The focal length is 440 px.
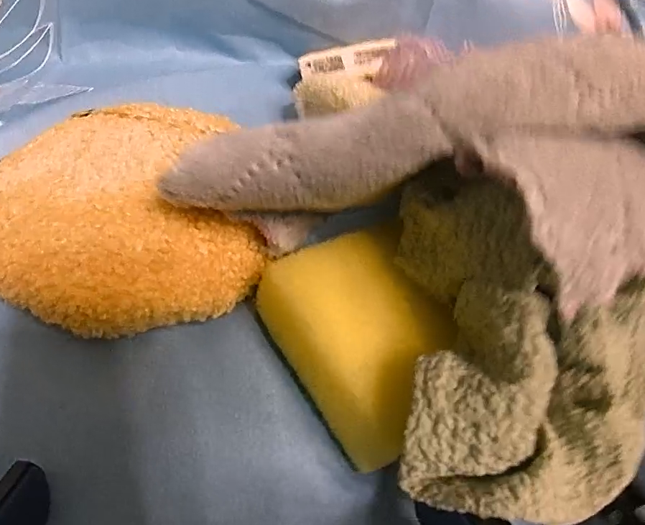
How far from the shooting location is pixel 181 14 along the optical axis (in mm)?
273

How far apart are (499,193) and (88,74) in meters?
0.287

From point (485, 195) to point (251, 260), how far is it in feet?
0.242

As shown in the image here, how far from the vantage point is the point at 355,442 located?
0.356 feet

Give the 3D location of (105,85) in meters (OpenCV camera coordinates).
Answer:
(-0.135, -0.124, 0.251)

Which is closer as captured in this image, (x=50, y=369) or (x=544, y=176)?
(x=544, y=176)

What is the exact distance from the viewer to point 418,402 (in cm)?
9.6

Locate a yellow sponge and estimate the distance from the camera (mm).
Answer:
(352, 331), 115 mm

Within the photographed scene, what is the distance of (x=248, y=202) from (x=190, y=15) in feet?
0.797

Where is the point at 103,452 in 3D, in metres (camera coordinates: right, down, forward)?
(-0.059, 0.051, 0.101)

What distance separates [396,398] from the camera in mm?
106

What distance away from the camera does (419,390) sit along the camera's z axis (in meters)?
0.097

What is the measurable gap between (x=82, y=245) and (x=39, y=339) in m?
0.035

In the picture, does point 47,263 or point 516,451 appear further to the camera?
point 47,263

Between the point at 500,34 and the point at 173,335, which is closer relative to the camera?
the point at 173,335

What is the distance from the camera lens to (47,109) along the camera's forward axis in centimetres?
19.9

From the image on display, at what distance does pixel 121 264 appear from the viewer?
0.378 ft

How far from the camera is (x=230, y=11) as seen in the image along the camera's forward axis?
0.903 feet

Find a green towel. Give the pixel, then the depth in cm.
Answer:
(524, 403), 8.5 cm
